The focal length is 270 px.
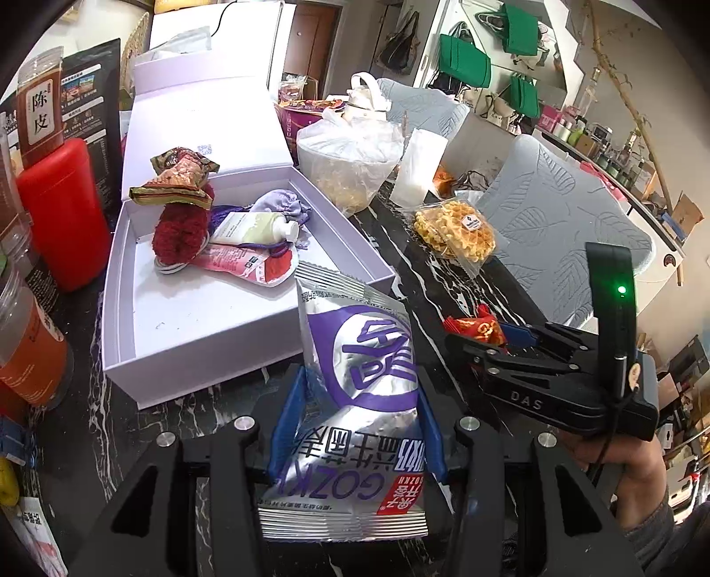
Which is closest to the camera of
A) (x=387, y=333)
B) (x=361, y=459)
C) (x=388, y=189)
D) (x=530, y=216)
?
(x=361, y=459)

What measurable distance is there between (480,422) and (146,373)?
0.180 metres

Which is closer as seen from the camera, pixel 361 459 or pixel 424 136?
pixel 361 459

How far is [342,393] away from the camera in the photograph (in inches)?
3.60

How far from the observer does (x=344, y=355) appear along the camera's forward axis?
103 mm

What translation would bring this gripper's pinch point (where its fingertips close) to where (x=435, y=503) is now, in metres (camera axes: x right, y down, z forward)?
(0.059, 0.112, 0.019)

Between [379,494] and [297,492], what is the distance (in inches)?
1.10

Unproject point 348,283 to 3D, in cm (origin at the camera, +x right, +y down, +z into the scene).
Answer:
(-0.2, -0.8, 12.5)

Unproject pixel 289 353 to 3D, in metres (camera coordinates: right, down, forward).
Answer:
(-0.049, 0.041, 0.204)

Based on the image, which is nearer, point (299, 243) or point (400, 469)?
point (400, 469)

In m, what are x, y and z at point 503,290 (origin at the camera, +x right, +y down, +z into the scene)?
(0.205, -0.014, 0.332)

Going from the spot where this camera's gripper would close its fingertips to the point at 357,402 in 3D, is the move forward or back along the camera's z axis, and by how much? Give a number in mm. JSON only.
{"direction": "back", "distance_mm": 44}

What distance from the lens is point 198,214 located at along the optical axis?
210 millimetres

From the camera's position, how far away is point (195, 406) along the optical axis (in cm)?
16.3

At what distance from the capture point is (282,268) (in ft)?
0.816

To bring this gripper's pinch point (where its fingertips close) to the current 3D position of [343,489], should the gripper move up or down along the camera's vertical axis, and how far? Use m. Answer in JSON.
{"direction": "down", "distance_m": 0.027}

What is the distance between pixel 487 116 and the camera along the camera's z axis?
1743 millimetres

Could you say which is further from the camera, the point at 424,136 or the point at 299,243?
the point at 424,136

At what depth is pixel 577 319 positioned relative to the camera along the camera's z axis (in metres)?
0.426

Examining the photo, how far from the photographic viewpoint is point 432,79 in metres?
1.390

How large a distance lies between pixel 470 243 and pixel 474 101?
2157 millimetres

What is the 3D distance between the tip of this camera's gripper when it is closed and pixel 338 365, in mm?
32

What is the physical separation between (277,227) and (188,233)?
0.087 m

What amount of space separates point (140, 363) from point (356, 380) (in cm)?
13.0

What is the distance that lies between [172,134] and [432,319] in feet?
1.294

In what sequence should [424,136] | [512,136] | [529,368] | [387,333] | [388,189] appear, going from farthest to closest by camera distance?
[512,136]
[388,189]
[424,136]
[529,368]
[387,333]

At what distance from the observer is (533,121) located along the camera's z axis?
169.5cm
